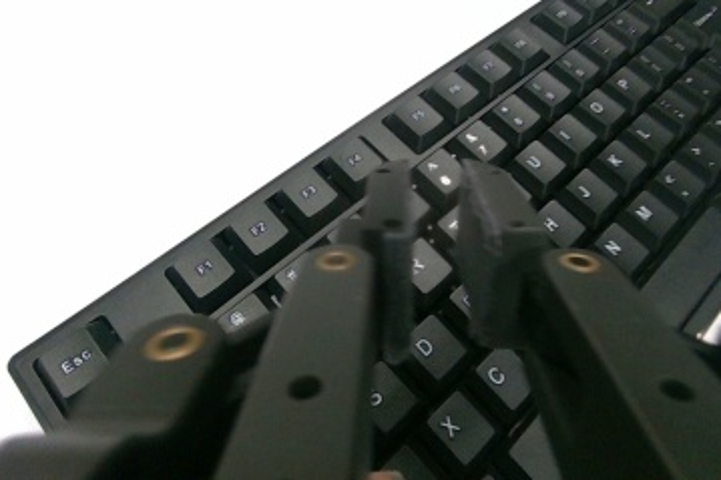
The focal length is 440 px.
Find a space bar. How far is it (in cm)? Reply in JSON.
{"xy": [689, 272], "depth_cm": 13.8}
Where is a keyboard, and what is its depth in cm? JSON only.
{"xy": [643, 103], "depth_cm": 16.7}
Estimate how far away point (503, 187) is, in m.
0.095
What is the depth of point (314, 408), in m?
0.051
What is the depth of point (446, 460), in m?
0.109
